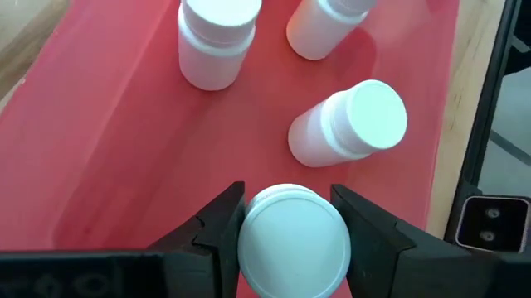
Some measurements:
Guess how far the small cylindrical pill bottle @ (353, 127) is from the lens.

12.5cm

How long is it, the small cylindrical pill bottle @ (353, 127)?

7.6cm

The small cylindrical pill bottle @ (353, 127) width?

3.6cm

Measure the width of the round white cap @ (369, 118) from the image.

3.7cm

